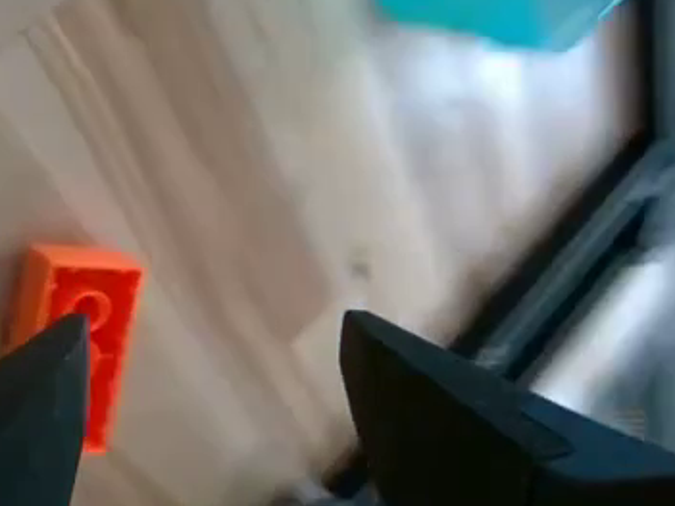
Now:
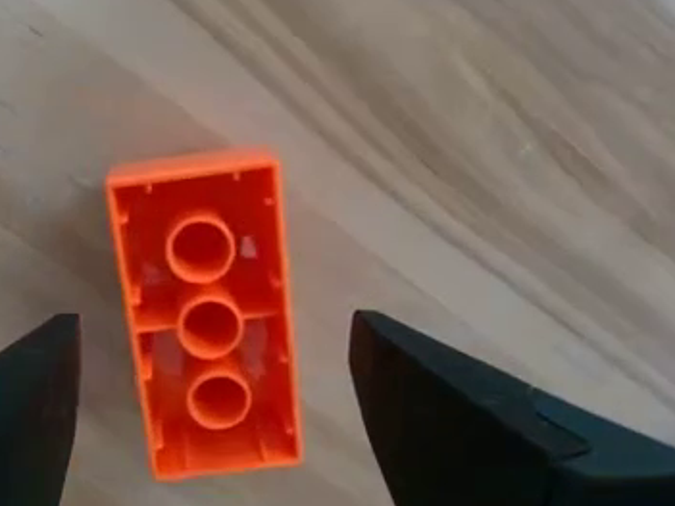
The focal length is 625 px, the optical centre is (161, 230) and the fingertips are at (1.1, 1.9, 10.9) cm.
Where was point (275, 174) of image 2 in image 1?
[140, 276]
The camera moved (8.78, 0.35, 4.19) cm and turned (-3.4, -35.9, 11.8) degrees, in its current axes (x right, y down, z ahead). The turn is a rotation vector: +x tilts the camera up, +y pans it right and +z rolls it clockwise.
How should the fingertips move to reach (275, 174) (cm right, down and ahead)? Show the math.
Same point in image 1: (140, 276)
Lens distortion: small
With the camera's turn undone = (140, 276) rotated by (3.4, 35.9, -11.8) degrees = (587, 200)
Disparity in x = 587 − 275 = 312 px
Pixels from centre = 587 − 161 = 426 px
Depth = (focal length × move right − pixels from centre × move ahead) / disparity = (625 × 8.78 − 426 × 4.19) / 312 = (5487.5 − 1784.94) / 312 = 3702.56 / 312 = 11.9 cm
Right of the camera = (x − centre x) × depth / focal length = (275 − 161) × 11.9 / 625 = 2.2 cm
Down from the camera = (y − centre y) × depth / focal length = (174 − 230) × 11.9 / 625 = -1.1 cm
From the fingertips = (right, down, depth) − fingertips = (2.2, -1.1, 11.9) − (1.1, 1.9, 10.9) = (1.1, -3.0, 1.0) cm
Between the fingers? no
